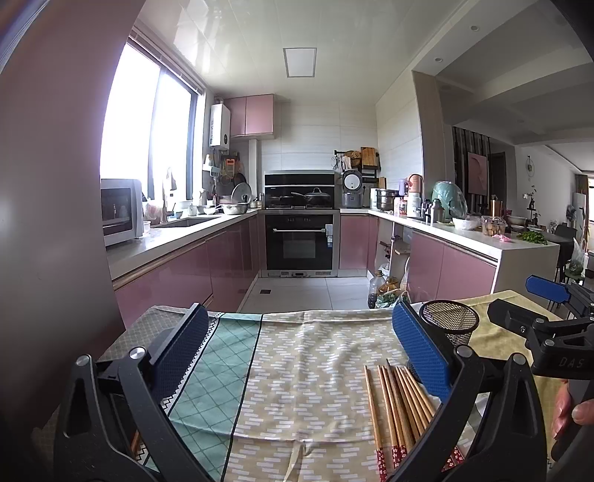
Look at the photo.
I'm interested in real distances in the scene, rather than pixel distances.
What's the as-the-crow-flies distance from the spot at column 423, row 169 to the spot at column 433, row 274?
1.06 m.

What distance separates the spot at column 432, row 365 from the camera?
0.07 m.

How far does the spot at column 289, row 197 lie from the point of view of this shot?
2.67 m.

How much further from the lens than the spot at column 423, row 169 is the spot at column 222, row 107?
0.54 m.

Of the spot at column 324, row 125 and the spot at column 433, row 274, which is a longer way from the camera?
The spot at column 324, row 125.

What's the range from the camera to the spot at column 378, row 297?
1.50 m.

Using depth, how far is the spot at column 222, row 107 from the spot at column 432, row 365?
2.90 m.

